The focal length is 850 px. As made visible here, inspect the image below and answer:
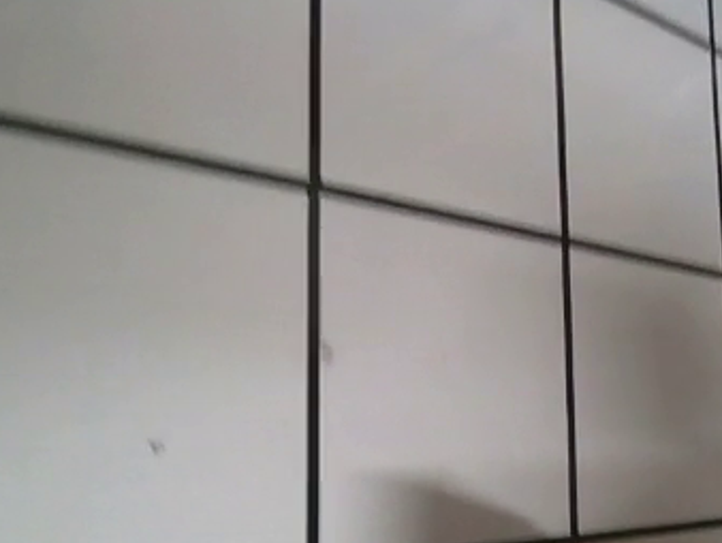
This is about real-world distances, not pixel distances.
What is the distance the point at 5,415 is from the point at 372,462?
0.306 feet

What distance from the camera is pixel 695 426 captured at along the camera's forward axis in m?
0.314

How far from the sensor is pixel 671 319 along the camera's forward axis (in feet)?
1.034

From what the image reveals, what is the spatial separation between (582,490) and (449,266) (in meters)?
0.089

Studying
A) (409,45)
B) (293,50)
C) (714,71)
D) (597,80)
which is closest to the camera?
(293,50)

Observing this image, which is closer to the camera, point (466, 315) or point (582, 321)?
point (466, 315)

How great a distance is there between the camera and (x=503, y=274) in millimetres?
266

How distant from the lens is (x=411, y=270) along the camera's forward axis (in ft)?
0.804

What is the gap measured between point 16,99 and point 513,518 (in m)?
0.176

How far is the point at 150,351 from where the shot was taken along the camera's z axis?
0.646ft

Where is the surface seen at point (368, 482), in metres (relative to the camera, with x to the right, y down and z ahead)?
(0.002, 0.057, 0.224)

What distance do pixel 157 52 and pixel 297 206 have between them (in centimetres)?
5.0

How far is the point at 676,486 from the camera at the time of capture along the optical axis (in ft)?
0.987

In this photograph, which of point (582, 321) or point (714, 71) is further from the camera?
point (714, 71)

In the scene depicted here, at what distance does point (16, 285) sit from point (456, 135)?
138 millimetres

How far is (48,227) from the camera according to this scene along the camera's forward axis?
18.9cm

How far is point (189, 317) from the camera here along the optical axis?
0.203m

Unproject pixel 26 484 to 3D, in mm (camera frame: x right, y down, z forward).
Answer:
(-69, 44, 176)

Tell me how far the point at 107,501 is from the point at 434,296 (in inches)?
4.28

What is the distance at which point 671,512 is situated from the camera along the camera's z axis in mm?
297

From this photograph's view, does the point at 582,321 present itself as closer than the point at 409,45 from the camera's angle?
No

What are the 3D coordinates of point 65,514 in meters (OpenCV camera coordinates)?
(-0.062, 0.051, 0.180)

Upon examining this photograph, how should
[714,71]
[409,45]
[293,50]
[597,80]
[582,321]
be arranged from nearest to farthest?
[293,50] → [409,45] → [582,321] → [597,80] → [714,71]
